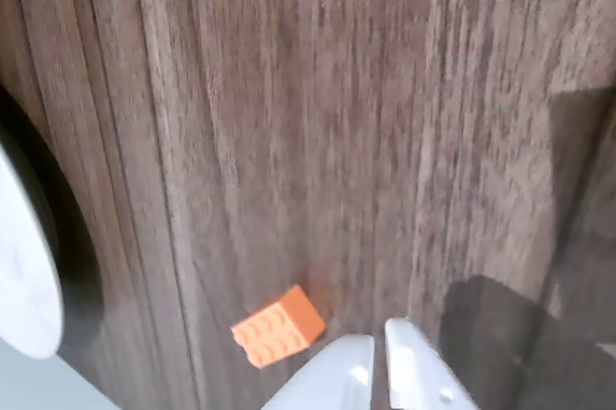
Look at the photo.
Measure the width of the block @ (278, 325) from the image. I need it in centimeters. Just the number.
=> 1.9
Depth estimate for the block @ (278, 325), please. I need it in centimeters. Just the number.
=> 17.4
